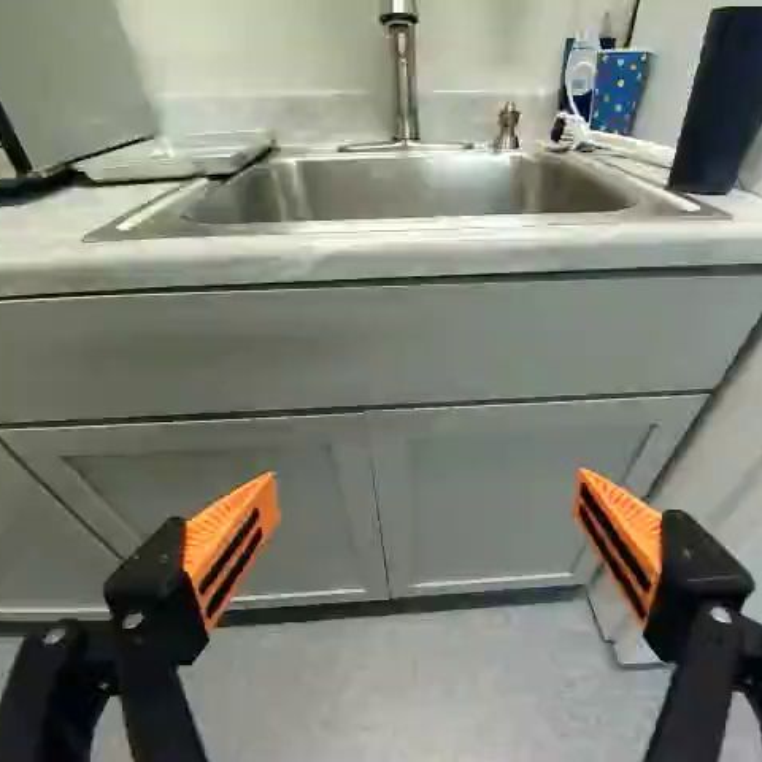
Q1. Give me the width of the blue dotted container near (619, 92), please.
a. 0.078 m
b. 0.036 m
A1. a. 0.078 m

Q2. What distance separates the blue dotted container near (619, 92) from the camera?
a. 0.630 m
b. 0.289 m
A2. a. 0.630 m

